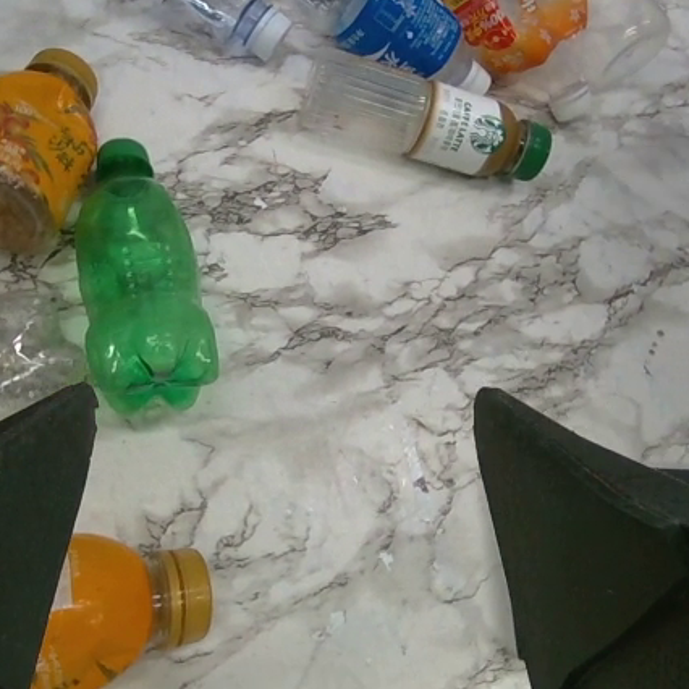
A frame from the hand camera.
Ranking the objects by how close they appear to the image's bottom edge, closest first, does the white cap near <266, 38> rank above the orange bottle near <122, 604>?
no

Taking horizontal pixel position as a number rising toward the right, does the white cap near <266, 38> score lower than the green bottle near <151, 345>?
no

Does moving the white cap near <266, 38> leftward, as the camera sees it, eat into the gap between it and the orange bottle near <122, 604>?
yes

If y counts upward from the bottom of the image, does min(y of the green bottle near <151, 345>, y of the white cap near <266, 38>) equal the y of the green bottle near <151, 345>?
yes

